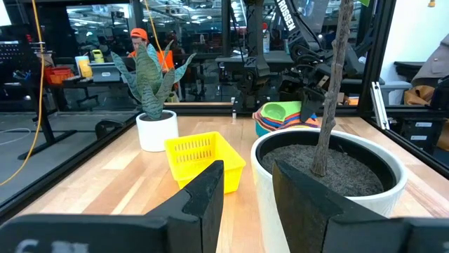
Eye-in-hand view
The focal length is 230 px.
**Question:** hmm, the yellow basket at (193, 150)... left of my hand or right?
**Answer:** left

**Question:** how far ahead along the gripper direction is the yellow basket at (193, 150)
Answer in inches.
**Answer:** 13.1 in

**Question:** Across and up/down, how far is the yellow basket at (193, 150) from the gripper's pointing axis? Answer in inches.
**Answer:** left: 3.1 in; down: 5.9 in

